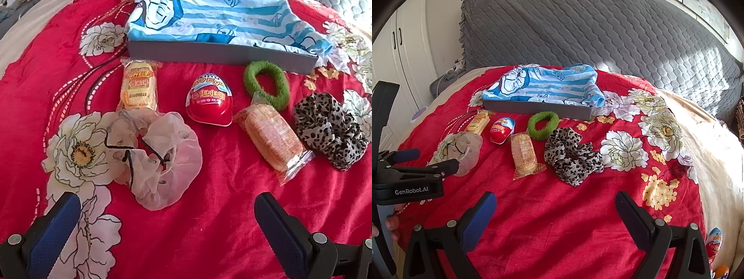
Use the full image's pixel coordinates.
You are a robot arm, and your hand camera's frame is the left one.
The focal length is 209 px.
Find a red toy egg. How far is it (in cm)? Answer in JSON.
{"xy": [209, 101], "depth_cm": 21.6}
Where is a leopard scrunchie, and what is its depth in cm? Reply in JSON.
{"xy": [329, 128], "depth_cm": 17.5}
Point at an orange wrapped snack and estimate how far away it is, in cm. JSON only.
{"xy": [273, 140], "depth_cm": 19.2}
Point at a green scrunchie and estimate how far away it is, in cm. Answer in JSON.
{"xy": [267, 84], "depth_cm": 25.4}
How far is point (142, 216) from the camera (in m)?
0.184
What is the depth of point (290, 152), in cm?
18.3
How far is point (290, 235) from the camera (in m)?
0.072
